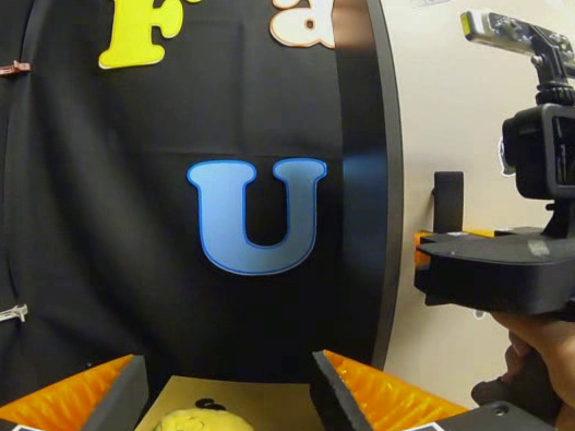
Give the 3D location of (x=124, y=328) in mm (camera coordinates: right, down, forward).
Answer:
(-409, 347, 797)

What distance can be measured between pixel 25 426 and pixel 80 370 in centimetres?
98.6

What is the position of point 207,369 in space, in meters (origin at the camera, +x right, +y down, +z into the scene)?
(-0.193, 0.470, 0.833)

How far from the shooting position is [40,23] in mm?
664

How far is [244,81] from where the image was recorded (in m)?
0.772

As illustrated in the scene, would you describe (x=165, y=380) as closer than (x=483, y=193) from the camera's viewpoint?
No

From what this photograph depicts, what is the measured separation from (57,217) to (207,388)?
0.631 metres

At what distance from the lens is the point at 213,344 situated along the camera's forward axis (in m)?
0.824

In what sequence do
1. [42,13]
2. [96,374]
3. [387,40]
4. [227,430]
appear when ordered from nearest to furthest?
[96,374] → [387,40] → [227,430] → [42,13]

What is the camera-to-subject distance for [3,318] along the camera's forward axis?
611mm

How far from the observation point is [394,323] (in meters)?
0.359

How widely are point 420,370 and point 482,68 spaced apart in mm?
401

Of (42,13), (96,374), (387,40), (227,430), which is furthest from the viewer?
(42,13)

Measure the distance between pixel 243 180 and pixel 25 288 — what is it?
25.74 inches

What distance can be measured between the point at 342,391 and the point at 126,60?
0.903 metres

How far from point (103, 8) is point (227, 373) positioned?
1.191m

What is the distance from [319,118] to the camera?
2.616 ft

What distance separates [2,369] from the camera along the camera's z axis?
574 mm

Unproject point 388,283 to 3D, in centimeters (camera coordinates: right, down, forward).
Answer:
(10.9, 8.1, 35.4)

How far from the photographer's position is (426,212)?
0.340 m

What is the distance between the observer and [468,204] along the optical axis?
33.7 centimetres

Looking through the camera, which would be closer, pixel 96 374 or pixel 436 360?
pixel 96 374

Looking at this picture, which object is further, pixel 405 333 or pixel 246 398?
pixel 246 398
